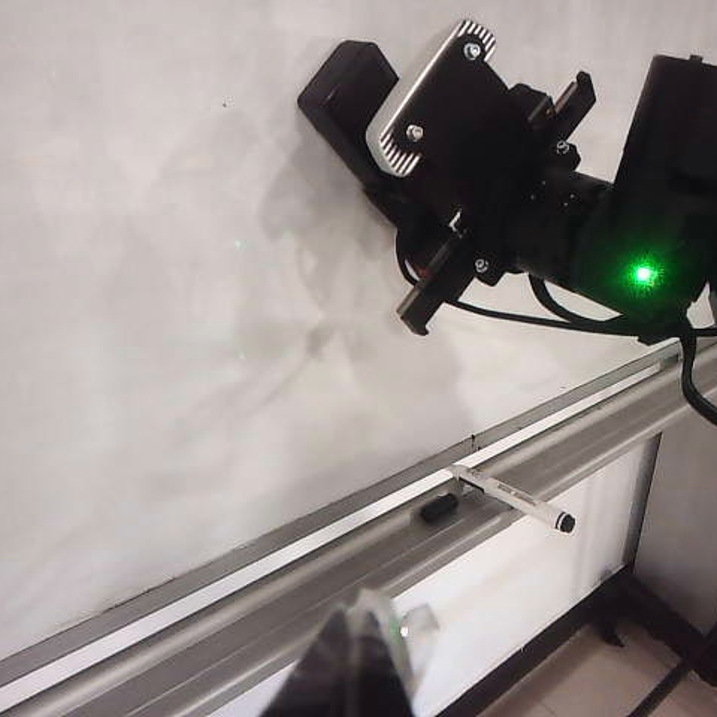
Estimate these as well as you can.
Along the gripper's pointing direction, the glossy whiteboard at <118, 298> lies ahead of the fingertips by 10.1 in.
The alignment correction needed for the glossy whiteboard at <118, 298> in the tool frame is 5.8 in to the left and 2.5 in down.
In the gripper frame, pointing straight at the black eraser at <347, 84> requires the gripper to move up.
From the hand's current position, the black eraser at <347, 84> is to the left.
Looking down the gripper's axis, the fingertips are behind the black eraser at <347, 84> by 12.7 in.
